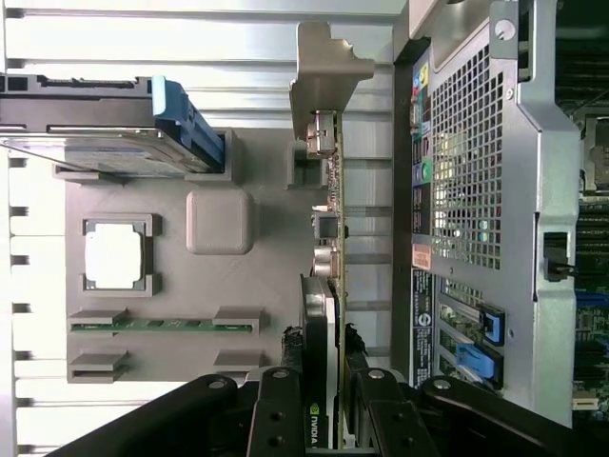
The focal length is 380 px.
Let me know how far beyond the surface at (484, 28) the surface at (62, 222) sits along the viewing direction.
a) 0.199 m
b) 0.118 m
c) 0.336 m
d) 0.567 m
b

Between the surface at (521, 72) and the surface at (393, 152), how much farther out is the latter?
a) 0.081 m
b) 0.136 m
b

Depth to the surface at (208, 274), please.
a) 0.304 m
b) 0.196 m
a

